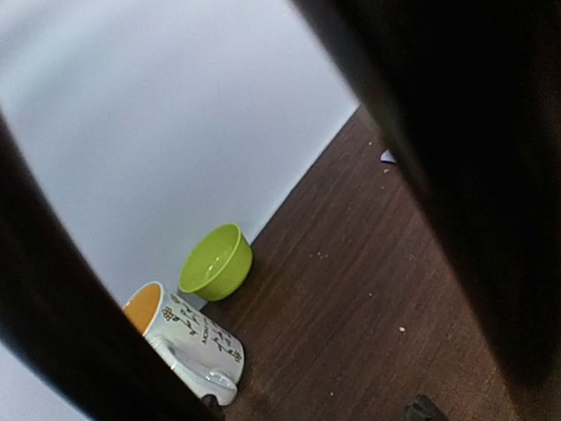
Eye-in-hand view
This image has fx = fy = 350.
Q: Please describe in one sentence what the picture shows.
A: The picture shows a tilted view of a white patterned mug with an orange interior and a green bowl on a dark brown surface beside a pale wall, with dark gripper parts at the edges.
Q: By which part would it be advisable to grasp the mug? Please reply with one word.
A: Handle
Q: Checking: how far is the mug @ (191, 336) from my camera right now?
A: Around 11.8 inches
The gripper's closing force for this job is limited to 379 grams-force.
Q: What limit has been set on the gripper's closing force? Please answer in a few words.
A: 379 grams-force
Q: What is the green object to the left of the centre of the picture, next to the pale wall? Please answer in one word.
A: Bowl
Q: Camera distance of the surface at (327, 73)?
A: Around 24.4 inches
